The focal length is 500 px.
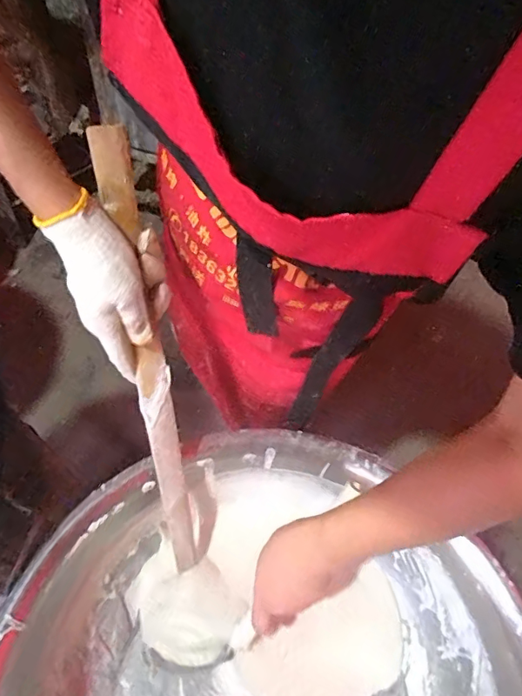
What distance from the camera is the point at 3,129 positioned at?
342 millimetres

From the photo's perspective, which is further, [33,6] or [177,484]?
[177,484]

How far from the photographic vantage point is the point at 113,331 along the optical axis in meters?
0.427

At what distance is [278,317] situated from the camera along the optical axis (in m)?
0.434

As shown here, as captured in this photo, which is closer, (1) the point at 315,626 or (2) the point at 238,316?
(2) the point at 238,316

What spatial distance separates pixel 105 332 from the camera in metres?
0.427

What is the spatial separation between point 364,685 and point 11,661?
39.1 centimetres

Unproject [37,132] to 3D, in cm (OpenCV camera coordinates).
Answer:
(-16.1, -15.5, 35.8)

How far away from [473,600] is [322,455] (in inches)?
8.72

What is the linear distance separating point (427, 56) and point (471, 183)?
0.063m

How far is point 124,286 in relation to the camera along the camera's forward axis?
0.402 metres

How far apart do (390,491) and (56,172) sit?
354mm

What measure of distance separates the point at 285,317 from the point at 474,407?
265 mm

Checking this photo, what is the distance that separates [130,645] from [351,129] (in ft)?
2.012

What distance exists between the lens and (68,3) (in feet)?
1.078

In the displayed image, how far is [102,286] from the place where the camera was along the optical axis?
40.0 centimetres

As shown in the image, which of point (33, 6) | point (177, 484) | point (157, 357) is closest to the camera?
point (33, 6)

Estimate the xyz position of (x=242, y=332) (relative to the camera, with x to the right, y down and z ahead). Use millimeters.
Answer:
(-20, -16, 517)

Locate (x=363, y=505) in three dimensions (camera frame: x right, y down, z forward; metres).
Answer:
(0.082, 0.126, 0.395)

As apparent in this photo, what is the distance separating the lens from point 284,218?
230 millimetres

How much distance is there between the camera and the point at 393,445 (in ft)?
1.906

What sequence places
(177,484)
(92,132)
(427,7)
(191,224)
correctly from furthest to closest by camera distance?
(177,484) → (191,224) → (92,132) → (427,7)
